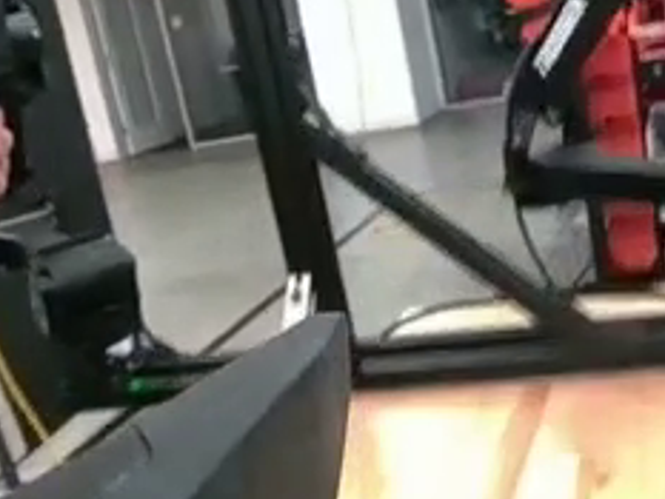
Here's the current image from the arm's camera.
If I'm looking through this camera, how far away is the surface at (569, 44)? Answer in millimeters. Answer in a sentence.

The camera sees the surface at (569, 44) at a depth of 768 millimeters.

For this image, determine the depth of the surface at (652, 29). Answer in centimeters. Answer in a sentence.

In this image, the depth of the surface at (652, 29) is roughly 223.5 centimeters.

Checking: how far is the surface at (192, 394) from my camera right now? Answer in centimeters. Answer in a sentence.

From where the picture was taken, the surface at (192, 394) is about 8.5 centimeters away.

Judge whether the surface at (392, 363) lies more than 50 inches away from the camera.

no

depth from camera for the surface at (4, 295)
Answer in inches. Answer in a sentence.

The distance from the camera to the surface at (4, 295) is 109.9 inches.

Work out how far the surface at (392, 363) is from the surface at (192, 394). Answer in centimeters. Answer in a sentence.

A string stretched from the surface at (392, 363) to the surface at (192, 394) would measure 73.4 centimeters.

